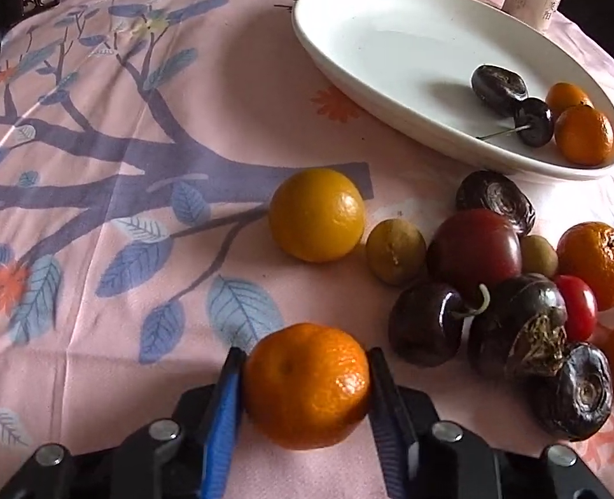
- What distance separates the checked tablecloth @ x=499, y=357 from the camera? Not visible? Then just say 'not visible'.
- not visible
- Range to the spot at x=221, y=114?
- 0.202 meters.
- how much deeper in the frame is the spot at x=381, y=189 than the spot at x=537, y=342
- 0.073 meters.
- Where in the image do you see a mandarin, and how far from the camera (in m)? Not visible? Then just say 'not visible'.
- x=307, y=386, 0.097 meters
